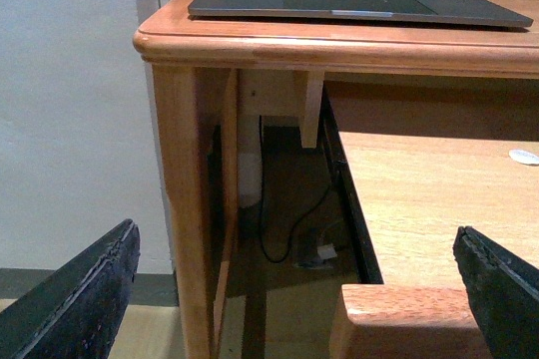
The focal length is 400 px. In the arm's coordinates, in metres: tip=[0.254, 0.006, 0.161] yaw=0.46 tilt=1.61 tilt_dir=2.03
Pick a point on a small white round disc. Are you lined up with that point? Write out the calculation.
Small white round disc: pixel (519, 156)
Where the gripper would land if lowered straight down: below the picture
Gap right in the picture ~ 0.210 m
Gap up in the picture ~ 0.213 m
Picture right, in the arm's axes = (cos(yaw), sin(yaw)) = (cos(0.46), sin(0.46)) = (0.896, 0.444)
Picture up, in the arm's axes = (-sin(yaw), cos(yaw)) = (-0.444, 0.896)
Move = gap right * picture right + gap up * picture up = 0.210 * (0.896, 0.444) + 0.213 * (-0.444, 0.896) = (0.094, 0.284) m
Goal = tip + move = (0.254, 0.006) + (0.094, 0.284) = (0.348, 0.290) m
Length of the move = sqrt(0.094**2 + 0.284**2) = 0.299 m
Lined up (within 0.02 m)? 0.299 >= 0.02, so no
